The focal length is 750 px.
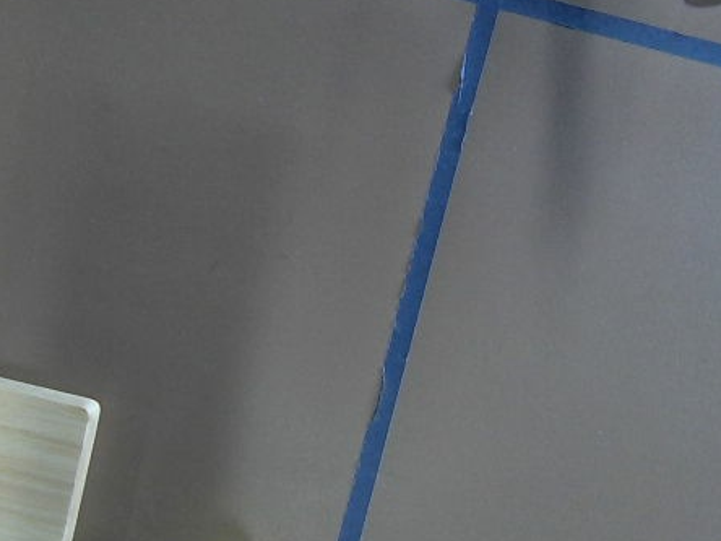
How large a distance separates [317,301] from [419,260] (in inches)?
2.03

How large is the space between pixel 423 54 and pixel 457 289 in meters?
0.110

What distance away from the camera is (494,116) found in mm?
348

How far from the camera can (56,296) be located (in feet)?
1.141

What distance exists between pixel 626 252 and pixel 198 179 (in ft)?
0.663

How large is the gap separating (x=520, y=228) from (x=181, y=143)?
0.162m

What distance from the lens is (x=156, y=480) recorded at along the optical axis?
1.161 feet

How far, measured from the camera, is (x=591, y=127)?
35.0 cm

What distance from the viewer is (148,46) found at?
0.342m

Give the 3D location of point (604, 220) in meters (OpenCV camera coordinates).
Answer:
(0.114, -0.024, 0.353)

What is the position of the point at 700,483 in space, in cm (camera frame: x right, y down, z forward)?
(16.3, 10.2, 36.2)

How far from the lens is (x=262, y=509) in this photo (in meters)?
0.356

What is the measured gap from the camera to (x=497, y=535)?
14.18 inches

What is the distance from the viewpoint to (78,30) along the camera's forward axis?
1.119ft

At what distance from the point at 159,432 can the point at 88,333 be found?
0.057 meters

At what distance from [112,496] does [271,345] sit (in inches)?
4.10

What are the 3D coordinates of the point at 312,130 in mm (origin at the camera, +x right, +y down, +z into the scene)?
(-22, -65, 347)

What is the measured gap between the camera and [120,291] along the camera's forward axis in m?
0.349
